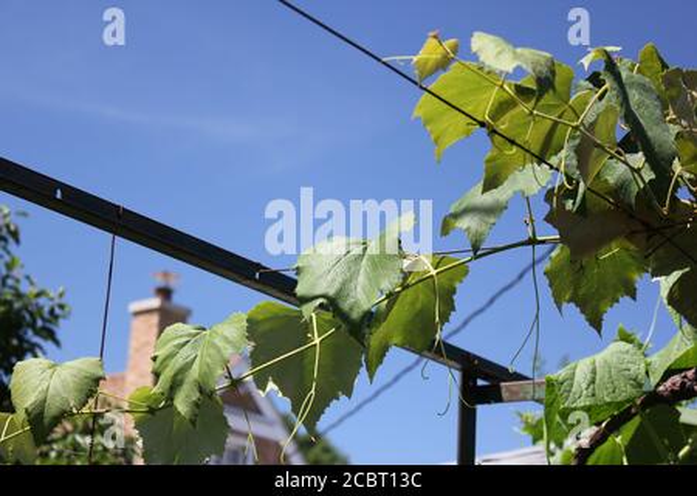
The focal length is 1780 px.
**Question:** I need the actual distance from the green grape leaf at (x=301, y=365) to the vine stem at (x=471, y=259), not the on-screen one.
**Answer:** Somewhere around 0.27 meters.

**Question:** I'd like to know the distance between the thin wire at (x=103, y=340) and point (x=634, y=223).
**Answer:** approx 0.71 meters

**Question:** Camera distance of the green grape leaf at (x=301, y=365)?
**Answer:** Maybe 2.39 meters.

**Question:** Does the vine stem at (x=471, y=259) lie beyond 5 meters of the camera? (yes/no)
**Answer:** no

**Question:** Distance of the thin wire at (x=103, y=340) from the lens?
**Answer:** Maybe 2.34 meters.

